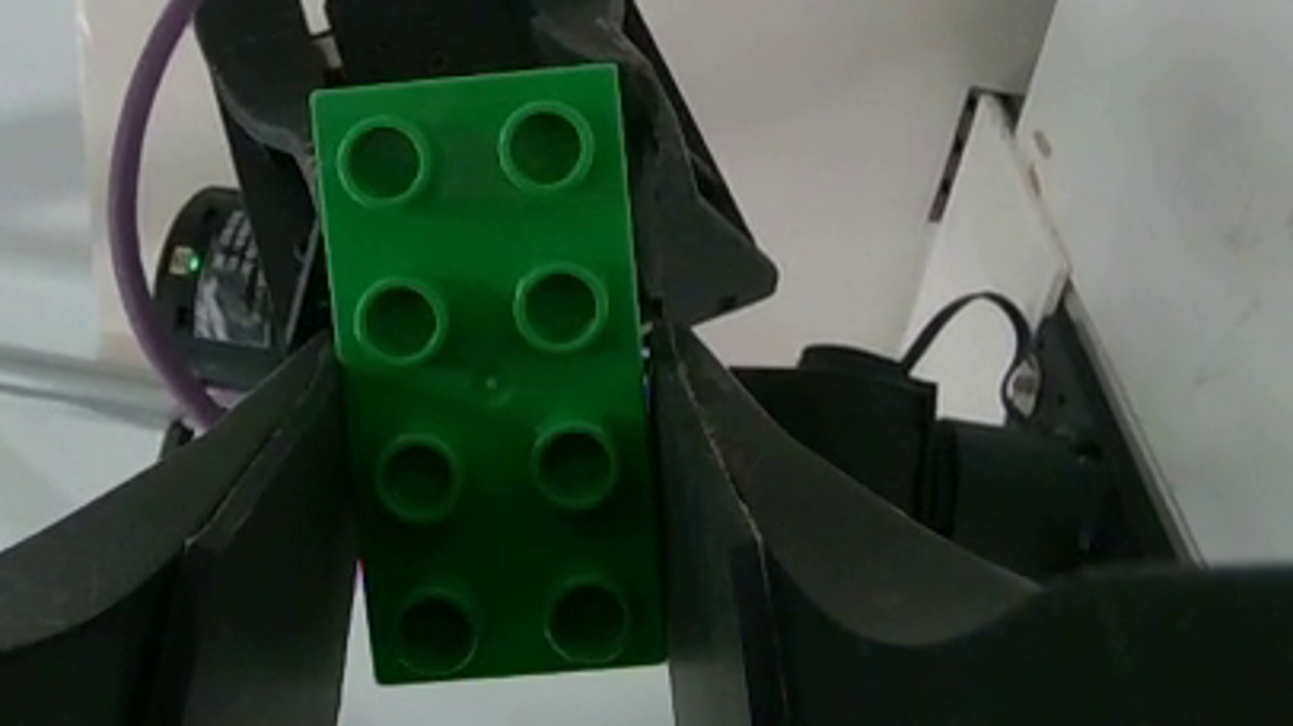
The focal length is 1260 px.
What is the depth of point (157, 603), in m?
0.07
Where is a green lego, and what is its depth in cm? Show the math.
Position in the image: (469, 192)
Endpoints: (463, 77), (517, 673)
Size in the image = sqrt((517 - 463)^2 + (673 - 77)^2) = 598 px
Physical size ≈ 6.0 cm
Distance = focal length * physical size / size in the image = 1260 * 6.0 / 598 = 12.6 cm
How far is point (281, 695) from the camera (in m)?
0.10
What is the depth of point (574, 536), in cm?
12.6
